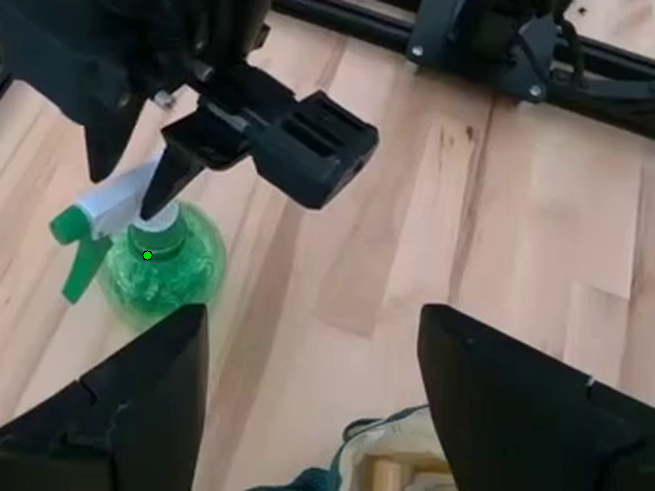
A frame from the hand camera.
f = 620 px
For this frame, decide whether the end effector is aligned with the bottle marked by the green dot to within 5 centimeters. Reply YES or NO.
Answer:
NO
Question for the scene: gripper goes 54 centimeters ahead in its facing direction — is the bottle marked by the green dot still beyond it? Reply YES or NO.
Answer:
NO
